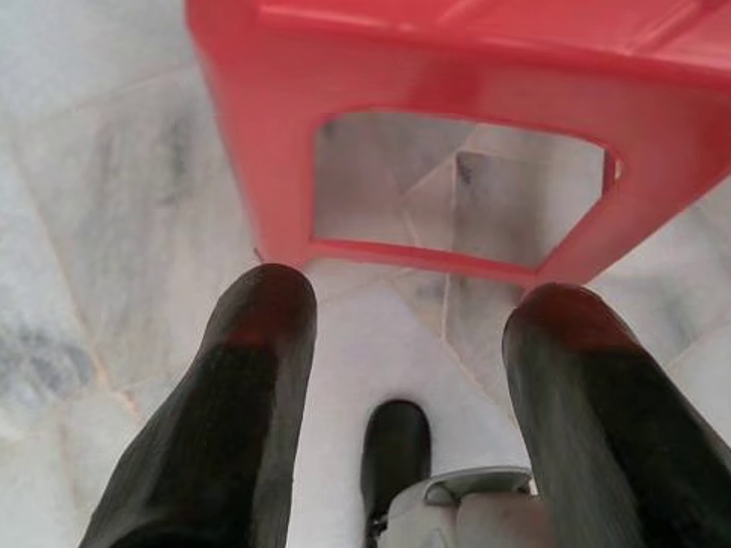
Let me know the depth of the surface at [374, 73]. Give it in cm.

~23.9 cm

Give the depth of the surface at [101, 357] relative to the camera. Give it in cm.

~65.3 cm

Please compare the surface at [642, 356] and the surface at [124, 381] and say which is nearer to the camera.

the surface at [642, 356]

